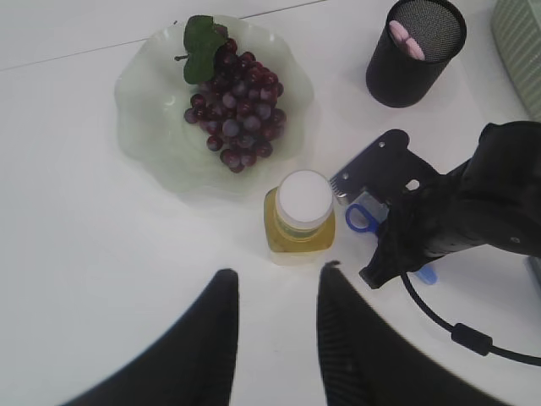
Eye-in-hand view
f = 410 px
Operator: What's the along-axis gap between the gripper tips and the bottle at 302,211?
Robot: 15.3cm
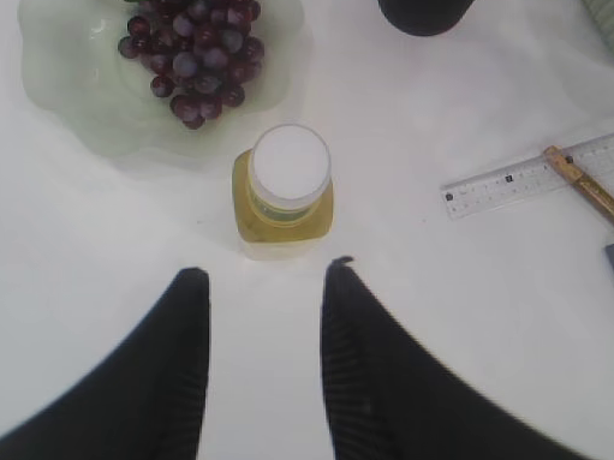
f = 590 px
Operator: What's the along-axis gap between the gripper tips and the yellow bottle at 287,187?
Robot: 15.2cm
